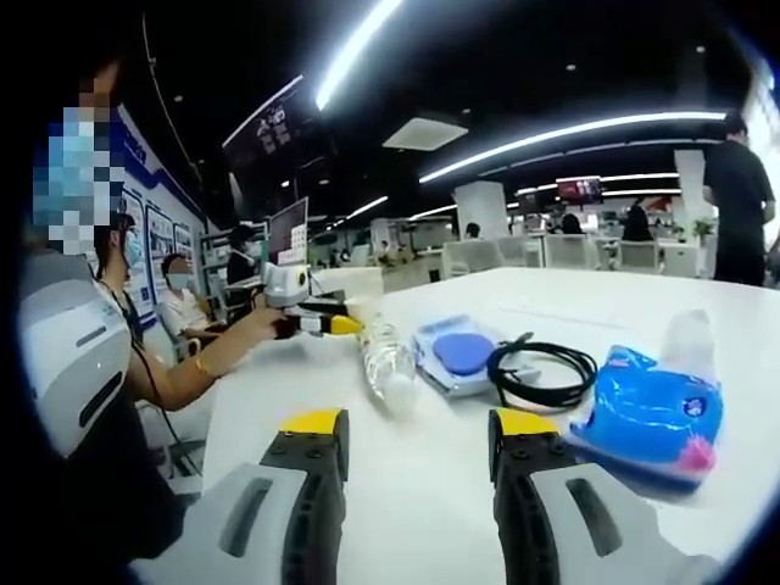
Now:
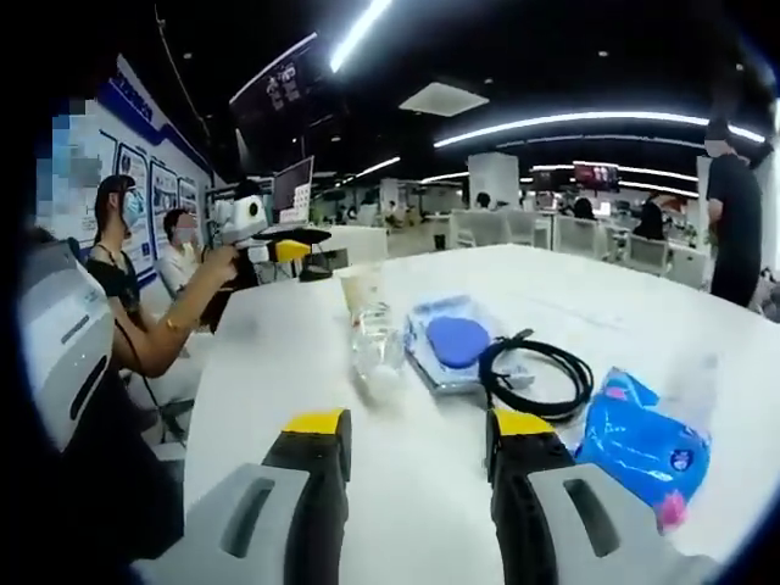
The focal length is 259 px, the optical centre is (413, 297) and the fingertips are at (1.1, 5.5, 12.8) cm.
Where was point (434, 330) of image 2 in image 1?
[440, 346]
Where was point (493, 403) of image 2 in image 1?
[505, 398]
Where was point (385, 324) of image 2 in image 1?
[394, 340]
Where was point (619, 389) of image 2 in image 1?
[621, 359]
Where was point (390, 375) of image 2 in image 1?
[403, 383]
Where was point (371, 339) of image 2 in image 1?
[381, 353]
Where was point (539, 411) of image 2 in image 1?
[547, 399]
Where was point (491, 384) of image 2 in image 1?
[501, 381]
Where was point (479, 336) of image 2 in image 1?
[484, 346]
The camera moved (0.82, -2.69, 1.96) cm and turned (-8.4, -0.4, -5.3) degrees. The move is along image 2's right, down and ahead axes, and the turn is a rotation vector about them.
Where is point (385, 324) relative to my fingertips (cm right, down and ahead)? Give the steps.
In image 1: (394, 340)
Lens distortion: small
With the camera's turn undone = (394, 340) rotated by (8.4, 0.4, 5.3) degrees = (394, 300)
Shift in y = 300 − 324 = -24 px
Pixels from centre = 300 − 297 = 3 px
Depth = (focal length × move down − pixels from centre × move ahead) / shift = (259 × (-2.69) − 3 × 1.96) / (-24) = (-696.71 − 5.88) / (-24) = -702.59 / (-24) = 29.3 cm
Right of the camera = (x − centre x) × depth / focal length = (385 − 413) × 29.3 / 259 = -3.2 cm
Down from the camera = (y − centre y) × depth / focal length = (324 − 297) × 29.3 / 259 = 3.1 cm
Offset = (right, down, depth) − fingertips = (-3.2, 3.1, 29.3) − (1.1, 5.5, 12.8) = (-4.3, -2.4, 16.5) cm
Between the fingers? no
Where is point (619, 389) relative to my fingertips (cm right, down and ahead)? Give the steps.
In image 1: (621, 359)
Lens distortion: too large to triangulate
Depth ≈ 13.5 cm
Right of the camera ≈ 15.0 cm
Down from the camera ≈ 6.7 cm
Offset = (right, down, depth) − fingertips = (15.0, 6.7, 13.5) − (1.1, 5.5, 12.8) = (13.9, 1.2, 0.7) cm
Between the fingers? no
